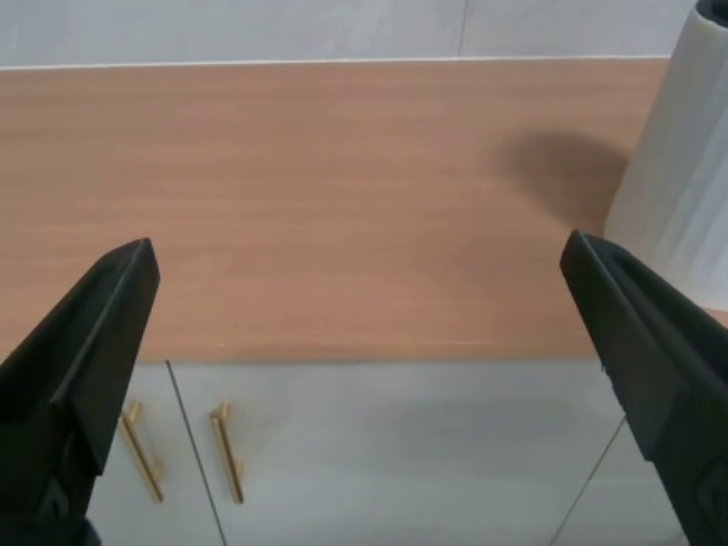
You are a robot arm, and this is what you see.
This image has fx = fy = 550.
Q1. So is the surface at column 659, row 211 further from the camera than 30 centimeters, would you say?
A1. Yes

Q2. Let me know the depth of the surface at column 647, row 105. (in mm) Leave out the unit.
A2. 757

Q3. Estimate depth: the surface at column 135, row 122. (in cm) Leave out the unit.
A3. 67.7

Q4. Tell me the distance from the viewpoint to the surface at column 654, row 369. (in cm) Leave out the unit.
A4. 9.7

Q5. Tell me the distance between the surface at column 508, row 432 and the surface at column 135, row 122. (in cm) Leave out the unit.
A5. 56.9

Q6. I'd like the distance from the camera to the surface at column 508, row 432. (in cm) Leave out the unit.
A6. 51.9

